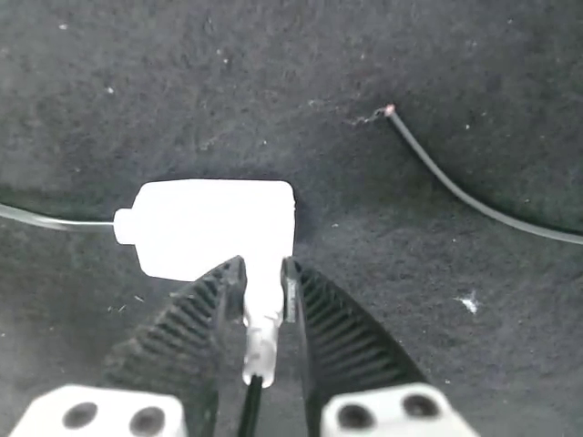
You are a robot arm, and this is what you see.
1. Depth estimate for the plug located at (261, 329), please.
about 11.7 cm
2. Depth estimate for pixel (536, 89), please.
about 11.9 cm
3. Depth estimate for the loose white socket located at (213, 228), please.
about 13.5 cm
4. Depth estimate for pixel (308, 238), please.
about 14.8 cm
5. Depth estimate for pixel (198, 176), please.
about 13.4 cm
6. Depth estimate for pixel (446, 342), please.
about 17.9 cm
